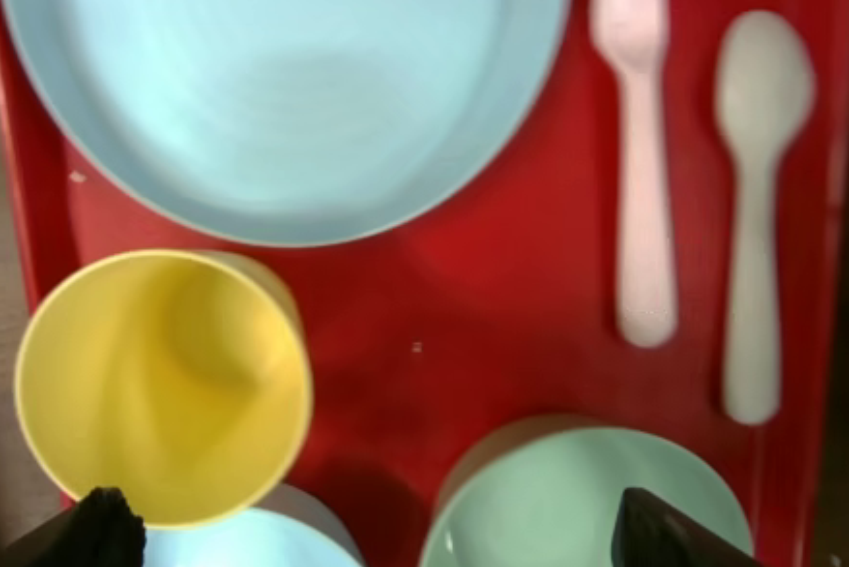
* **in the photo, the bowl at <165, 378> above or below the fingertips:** Above
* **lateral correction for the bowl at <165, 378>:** Left
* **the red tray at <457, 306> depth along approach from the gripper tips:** 14.9 cm
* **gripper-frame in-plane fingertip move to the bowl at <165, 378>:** 7.7 cm to the left, then 5.4 cm down
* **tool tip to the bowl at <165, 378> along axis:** 12.2 cm
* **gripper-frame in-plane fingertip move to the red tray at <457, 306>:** 3.1 cm to the right, then 3.8 cm down
